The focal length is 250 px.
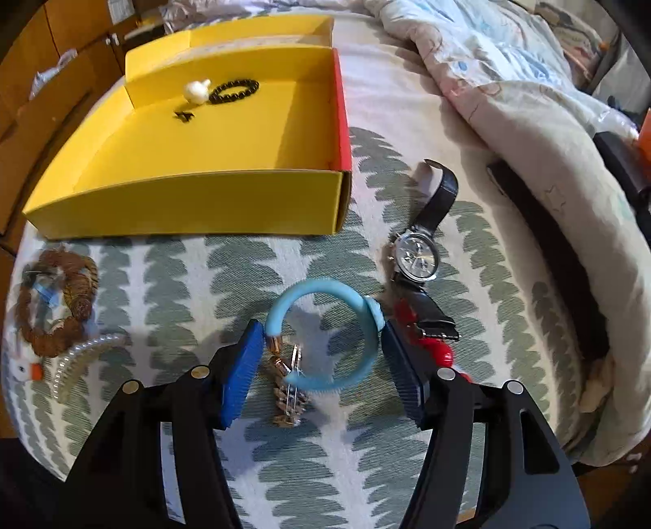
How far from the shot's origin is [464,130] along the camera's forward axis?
254 millimetres

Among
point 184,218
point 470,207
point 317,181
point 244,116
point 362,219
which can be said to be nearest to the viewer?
point 317,181

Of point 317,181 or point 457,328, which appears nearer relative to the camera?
point 317,181

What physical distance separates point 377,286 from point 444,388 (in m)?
0.10

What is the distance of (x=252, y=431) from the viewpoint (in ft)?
0.41

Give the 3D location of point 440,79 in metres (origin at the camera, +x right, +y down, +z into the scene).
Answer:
(0.178, -0.271, 0.271)

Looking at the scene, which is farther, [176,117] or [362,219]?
[176,117]

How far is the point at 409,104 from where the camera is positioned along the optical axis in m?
0.26

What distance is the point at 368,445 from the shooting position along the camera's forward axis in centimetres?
12.4

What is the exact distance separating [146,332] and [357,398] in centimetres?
15.3

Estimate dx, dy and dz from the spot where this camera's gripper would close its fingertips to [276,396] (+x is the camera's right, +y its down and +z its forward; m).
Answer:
(-0.028, 0.045, 0.006)

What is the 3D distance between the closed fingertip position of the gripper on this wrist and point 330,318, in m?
0.03

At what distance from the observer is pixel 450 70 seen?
25.1cm

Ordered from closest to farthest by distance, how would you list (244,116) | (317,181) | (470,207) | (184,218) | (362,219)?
(317,181)
(184,218)
(362,219)
(470,207)
(244,116)

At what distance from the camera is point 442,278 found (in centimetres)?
16.8

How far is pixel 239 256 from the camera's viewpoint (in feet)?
0.53

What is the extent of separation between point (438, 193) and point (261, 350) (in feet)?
0.52

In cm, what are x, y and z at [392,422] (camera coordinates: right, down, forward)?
(4.4, 10.0, 12.9)

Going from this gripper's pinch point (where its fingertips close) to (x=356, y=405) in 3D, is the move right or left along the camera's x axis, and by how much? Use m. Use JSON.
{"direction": "right", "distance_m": 0.020}

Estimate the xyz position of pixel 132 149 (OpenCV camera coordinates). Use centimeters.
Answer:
(-21.9, -12.9, 21.1)

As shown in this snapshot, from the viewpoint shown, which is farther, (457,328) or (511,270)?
(511,270)

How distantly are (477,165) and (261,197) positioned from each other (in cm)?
24.6

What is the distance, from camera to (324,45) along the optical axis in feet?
0.78

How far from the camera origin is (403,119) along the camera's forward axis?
24.5cm

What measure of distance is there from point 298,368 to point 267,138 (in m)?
0.19

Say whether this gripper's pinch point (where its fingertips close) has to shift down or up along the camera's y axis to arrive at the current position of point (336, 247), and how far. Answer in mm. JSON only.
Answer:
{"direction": "up", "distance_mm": 46}

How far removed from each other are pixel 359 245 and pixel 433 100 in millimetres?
256
